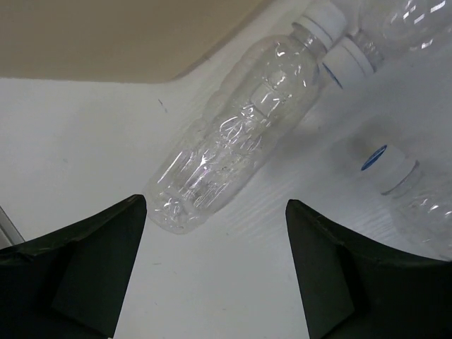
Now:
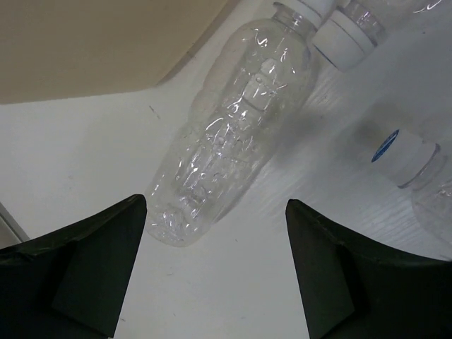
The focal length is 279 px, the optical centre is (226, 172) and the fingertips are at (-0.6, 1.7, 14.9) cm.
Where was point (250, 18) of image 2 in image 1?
[267, 32]
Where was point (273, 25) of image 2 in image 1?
[291, 42]
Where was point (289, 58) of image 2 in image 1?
[303, 73]
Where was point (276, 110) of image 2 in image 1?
[283, 116]
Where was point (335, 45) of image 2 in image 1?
[342, 66]
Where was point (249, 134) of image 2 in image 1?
[259, 134]
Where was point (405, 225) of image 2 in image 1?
[381, 230]
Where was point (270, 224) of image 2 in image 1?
[262, 220]
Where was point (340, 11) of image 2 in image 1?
[348, 38]
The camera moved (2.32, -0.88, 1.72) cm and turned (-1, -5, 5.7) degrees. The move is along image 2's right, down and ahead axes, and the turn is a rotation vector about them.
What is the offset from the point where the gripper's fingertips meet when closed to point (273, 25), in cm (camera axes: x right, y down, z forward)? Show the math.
In image 1: (291, 42)
Lens distortion: small
Without the rotation = (291, 42) rotated by (1, 5, -5.7) degrees = (304, 26)
Parallax in x = 304 − 273 = 31 px
Pixels from centre = 304 − 226 = 78 px
Depth = (focal length × move right − pixels from centre × move ahead) / parallax = (279 × 2.32 − 78 × 1.72) / 31 = (647.28 − 134.16) / 31 = 513.12 / 31 = 16.6 cm
Right of the camera ≈ 2.9 cm
Down from the camera ≈ -8.9 cm
Offset = (right, down, depth) − fingertips = (2.9, -8.9, 16.6) − (-0.6, 1.7, 14.9) = (3.5, -10.6, 1.7) cm
Would closing now pinch that exact spot? no
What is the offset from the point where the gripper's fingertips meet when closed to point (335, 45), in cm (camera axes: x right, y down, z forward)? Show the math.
In image 1: (342, 66)
Lens distortion: small
Without the rotation = (342, 66) rotated by (1, 5, -5.7) degrees = (361, 43)
Parallax in x = 361 − 335 = 26 px
Pixels from centre = 361 − 226 = 135 px
Depth = (focal length × move right − pixels from centre × move ahead) / parallax = (279 × 2.32 − 135 × 1.72) / 26 = (647.28 − 232.2) / 26 = 415.08 / 26 = 16.0 cm
Right of the camera ≈ 6.4 cm
Down from the camera ≈ -7.4 cm
Offset = (right, down, depth) − fingertips = (6.4, -7.4, 16.0) − (-0.6, 1.7, 14.9) = (7.0, -9.1, 1.1) cm
Would closing now pinch that exact spot? no
